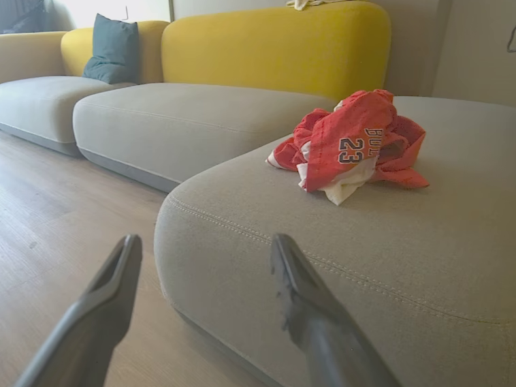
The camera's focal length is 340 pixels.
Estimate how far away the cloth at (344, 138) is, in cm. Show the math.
True size ≈ 12.4 cm
Edges: (337, 105), (355, 190)
Size in pixels = √((355 - 337)² + (190 - 105)²) = 87 px
Distance from the camera = focal length · true size / size in pixels = 340 · 12.4 / 87 = 48.5 cm
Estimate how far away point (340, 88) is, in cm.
125.2
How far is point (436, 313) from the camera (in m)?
0.33
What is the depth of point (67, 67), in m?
2.54
